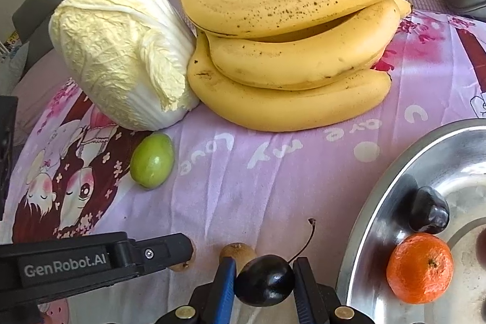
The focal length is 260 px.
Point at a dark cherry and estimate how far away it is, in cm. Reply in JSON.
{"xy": [265, 280], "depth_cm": 10.8}
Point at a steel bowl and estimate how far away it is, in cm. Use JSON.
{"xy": [366, 249], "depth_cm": 12.8}
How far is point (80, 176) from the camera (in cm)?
26.9
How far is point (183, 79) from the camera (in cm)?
15.7
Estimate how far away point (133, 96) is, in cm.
17.4
